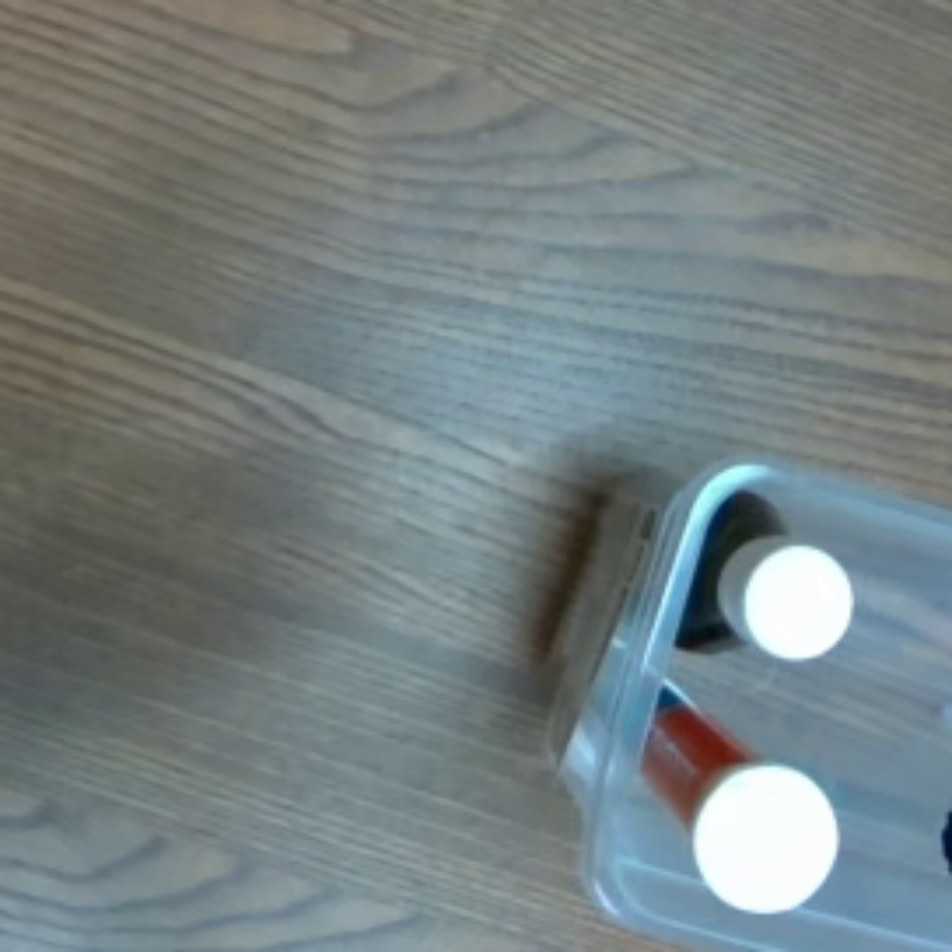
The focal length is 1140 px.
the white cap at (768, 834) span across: 3.4 cm
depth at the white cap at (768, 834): 26.5 cm
